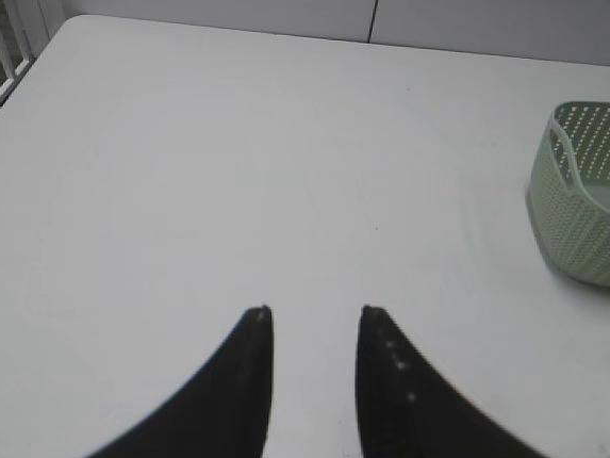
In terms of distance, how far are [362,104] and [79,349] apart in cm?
36.0

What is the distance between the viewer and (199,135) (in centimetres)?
50.6

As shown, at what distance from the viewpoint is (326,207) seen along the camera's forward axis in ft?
1.478

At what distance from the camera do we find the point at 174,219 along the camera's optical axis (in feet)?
1.425

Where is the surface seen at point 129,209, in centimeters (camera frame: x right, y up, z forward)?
(-14.8, 1.7, 44.0)

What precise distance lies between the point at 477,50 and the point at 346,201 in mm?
330

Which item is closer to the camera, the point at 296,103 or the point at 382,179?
the point at 382,179

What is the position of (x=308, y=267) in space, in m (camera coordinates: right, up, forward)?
(0.002, -0.030, 0.407)

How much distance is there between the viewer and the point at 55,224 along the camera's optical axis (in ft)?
1.404

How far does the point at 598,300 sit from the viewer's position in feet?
1.314

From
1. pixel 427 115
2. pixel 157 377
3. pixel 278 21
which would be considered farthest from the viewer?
pixel 278 21

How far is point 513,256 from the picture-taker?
42.6 centimetres

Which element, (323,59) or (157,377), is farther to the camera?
(323,59)

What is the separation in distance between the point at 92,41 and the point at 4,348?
39.8 cm

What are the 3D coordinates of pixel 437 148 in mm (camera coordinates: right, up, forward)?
(129, 79, 511)

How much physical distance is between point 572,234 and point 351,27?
0.387 meters

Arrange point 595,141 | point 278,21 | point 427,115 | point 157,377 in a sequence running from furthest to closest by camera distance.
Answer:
1. point 278,21
2. point 427,115
3. point 595,141
4. point 157,377

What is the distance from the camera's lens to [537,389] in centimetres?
35.3

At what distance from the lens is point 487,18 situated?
61.6cm

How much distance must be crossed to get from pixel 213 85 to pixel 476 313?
0.359m

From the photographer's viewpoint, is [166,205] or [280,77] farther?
[280,77]

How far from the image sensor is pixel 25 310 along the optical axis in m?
0.378

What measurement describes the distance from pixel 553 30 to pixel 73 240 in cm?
57.3
